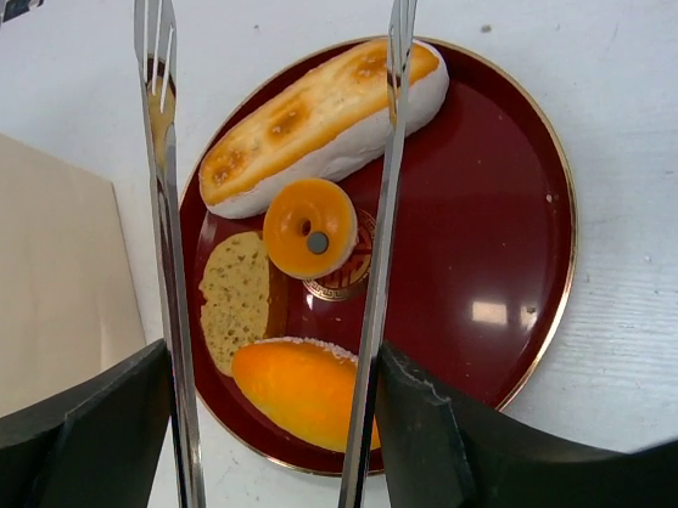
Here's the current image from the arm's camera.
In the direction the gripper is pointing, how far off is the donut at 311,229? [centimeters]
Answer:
15.9
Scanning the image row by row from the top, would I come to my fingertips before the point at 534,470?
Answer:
yes
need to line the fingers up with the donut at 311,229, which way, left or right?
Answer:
right
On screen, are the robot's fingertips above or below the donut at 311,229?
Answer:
below
